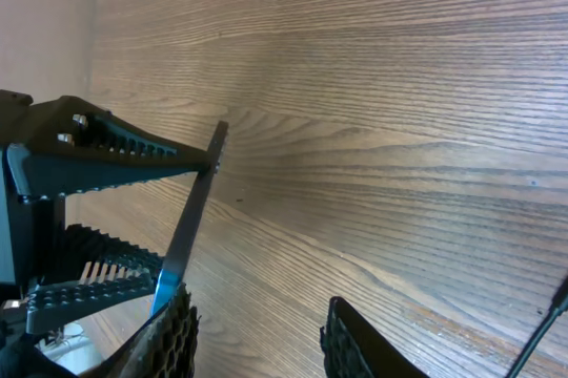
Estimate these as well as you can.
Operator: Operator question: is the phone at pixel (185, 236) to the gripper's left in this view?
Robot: Yes.
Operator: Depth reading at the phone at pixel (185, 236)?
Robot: 5 inches.
